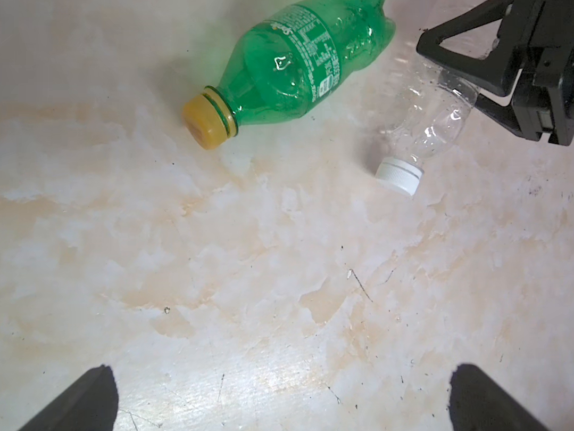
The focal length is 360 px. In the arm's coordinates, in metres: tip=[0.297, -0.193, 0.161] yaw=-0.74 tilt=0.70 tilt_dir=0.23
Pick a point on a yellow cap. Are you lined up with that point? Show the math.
Yellow cap: pixel (208, 116)
Going straight down, the gripper lands at: (175, 292)
Offset right in the image ≈ 0.007 m
Offset up in the image ≈ 0.097 m
Image right, in the arm's axes = (cos(yaw), sin(yaw)) = (cos(-0.74), sin(-0.74)) = (0.738, -0.674)
Image up, in the arm's axes = (-sin(yaw), cos(yaw)) = (0.674, 0.738)
Move = offset right × image right + offset up × image up = 0.007 × (0.738, -0.674) + 0.097 × (0.674, 0.738) = (0.071, 0.067) m
Target = tip + move = (0.297, -0.193) + (0.071, 0.067) = (0.368, -0.126) m
Length of the move = √(0.071² + 0.067²) = 0.098 m
Lined up (within 0.02 m)? 0.098 ≥ 0.02, so no
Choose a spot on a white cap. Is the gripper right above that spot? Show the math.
White cap: pixel (399, 175)
Going straight down, the gripper lands at: (175, 292)
Offset right in the image ≈ 0.173 m
Offset up in the image ≈ 0.078 m
Image right, in the arm's axes = (cos(yaw), sin(yaw)) = (cos(-0.74), sin(-0.74)) = (0.738, -0.674)
Image up, in the arm's axes = (-sin(yaw), cos(yaw)) = (0.674, 0.738)
Move = offset right × image right + offset up × image up = 0.173 × (0.738, -0.674) + 0.078 × (0.674, 0.738) = (0.180, -0.059) m
Target = tip + move = (0.297, -0.193) + (0.180, -0.059) = (0.477, -0.252) m
Length of the move = √(0.180² + (-0.059)²) = 0.189 m
Lined up (within 0.02 m)? 0.189 ≥ 0.02, so no
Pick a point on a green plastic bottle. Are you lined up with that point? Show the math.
Green plastic bottle: pixel (325, 37)
Going straight down, the gripper lands at: (175, 292)
Offset right in the image ≈ 0.074 m
Offset up in the image ≈ 0.147 m
Image right, in the arm's axes = (cos(yaw), sin(yaw)) = (cos(-0.74), sin(-0.74)) = (0.738, -0.674)
Image up, in the arm's axes = (-sin(yaw), cos(yaw)) = (0.674, 0.738)
Move = offset right × image right + offset up × image up = 0.074 × (0.738, -0.674) + 0.147 × (0.674, 0.738) = (0.154, 0.059) m
Target = tip + move = (0.297, -0.193) + (0.154, 0.059) = (0.451, -0.134) m
Length of the move = √(0.154² + 0.059²) = 0.165 m
Lined up (within 0.02 m)? 0.165 ≥ 0.02, so no
